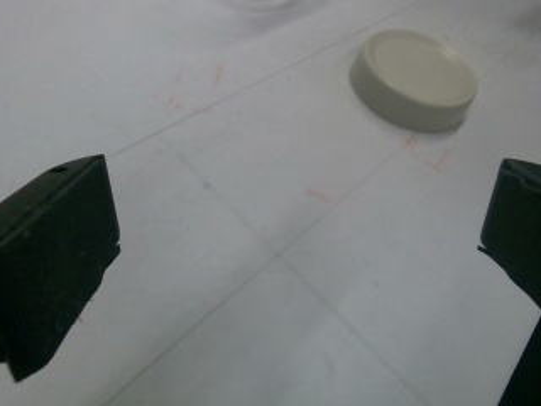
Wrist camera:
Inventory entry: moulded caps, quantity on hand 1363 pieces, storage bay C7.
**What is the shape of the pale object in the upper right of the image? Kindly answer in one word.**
Round

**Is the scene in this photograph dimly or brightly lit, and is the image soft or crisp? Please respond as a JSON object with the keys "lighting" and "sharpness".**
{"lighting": "dim", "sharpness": "soft"}

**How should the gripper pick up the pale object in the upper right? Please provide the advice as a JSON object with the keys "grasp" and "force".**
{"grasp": "close the jaws on opposite points of its side wall", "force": "gentle"}

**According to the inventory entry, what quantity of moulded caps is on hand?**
The quantity on hand is 1363 pieces.

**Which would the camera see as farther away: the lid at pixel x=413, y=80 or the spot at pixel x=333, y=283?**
The lid at pixel x=413, y=80

